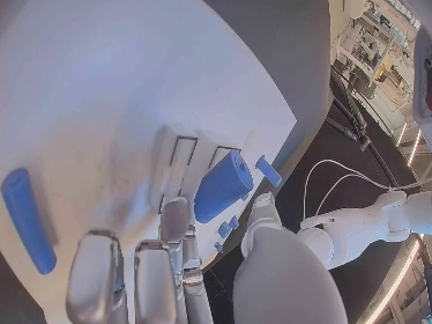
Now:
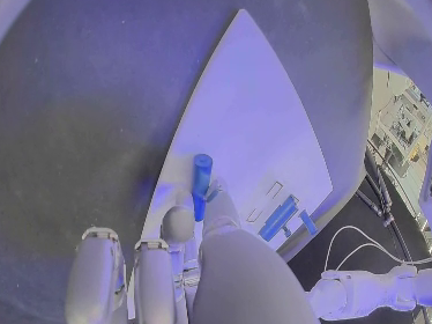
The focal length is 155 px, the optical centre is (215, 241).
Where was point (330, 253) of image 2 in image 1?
[307, 196]
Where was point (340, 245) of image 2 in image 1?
[316, 184]
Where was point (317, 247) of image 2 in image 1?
[291, 190]
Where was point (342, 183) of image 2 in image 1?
[306, 114]
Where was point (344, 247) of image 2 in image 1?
[322, 184]
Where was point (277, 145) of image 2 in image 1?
[156, 77]
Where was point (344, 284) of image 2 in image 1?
[328, 230]
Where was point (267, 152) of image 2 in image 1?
[138, 99]
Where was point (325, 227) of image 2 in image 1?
[297, 167]
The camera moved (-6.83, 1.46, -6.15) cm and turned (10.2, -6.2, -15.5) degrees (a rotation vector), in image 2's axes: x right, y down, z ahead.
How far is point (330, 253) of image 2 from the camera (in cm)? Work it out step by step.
In image 1: (307, 196)
Lens distortion: too large to triangulate
Depth: about 64.9 cm
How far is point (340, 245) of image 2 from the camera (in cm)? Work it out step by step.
In image 1: (316, 184)
Lens distortion: too large to triangulate
Depth: about 62.0 cm
